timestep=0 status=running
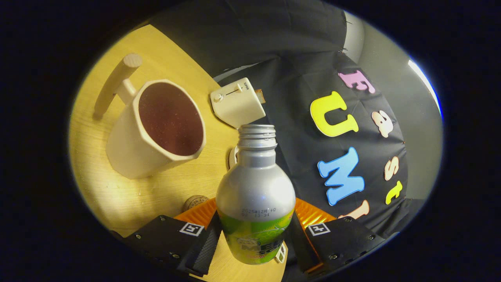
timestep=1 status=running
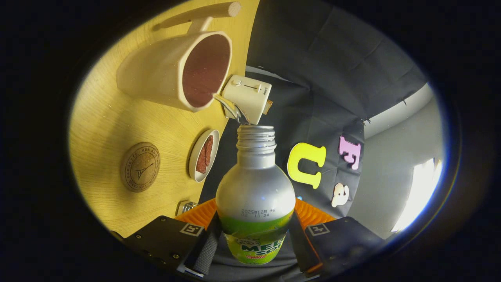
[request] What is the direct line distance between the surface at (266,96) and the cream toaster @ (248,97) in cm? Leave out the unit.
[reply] 6.2
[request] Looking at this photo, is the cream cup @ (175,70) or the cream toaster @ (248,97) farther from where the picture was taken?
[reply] cream toaster
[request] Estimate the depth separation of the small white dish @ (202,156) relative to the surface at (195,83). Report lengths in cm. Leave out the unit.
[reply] 28.9
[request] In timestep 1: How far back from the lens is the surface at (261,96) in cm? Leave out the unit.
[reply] 40.8
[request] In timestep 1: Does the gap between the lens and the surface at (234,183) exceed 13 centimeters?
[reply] no
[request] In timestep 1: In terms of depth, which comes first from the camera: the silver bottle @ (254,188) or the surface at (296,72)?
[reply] silver bottle @ (254,188)
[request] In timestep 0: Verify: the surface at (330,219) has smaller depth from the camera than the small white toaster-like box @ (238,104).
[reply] yes
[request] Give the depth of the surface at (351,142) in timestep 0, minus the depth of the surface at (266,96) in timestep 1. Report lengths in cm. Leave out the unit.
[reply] 19.2
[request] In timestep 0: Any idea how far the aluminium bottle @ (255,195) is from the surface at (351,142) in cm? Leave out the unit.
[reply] 78.3
